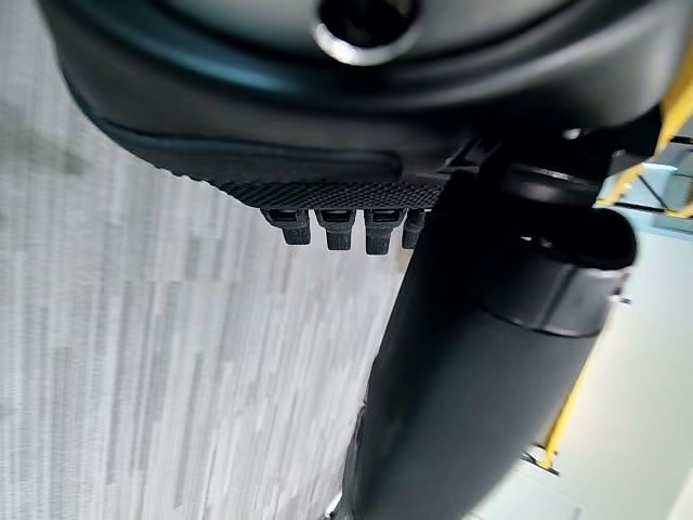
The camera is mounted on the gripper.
The spot at (313, 395) is how far from the camera? (Unit: centimetres)
=> 146.1cm.
Please compare the spot at (128, 67) and the spot at (354, 458) and say which is nearer to the camera.
=> The spot at (128, 67).
Camera distance of the spot at (244, 425)? (Unit: centimetres)
=> 111.3cm.
checking depth order, the spot at (537, 51) or the spot at (29, 77) nearer the camera?
=> The spot at (537, 51).
Estimate how far from the lens the spot at (66, 369) is. (Unit: centimetres)
=> 61.2cm.
Calculate the distance from the spot at (313, 395) to the spot at (66, 369). (Unit: centimetres)
=> 98.5cm.
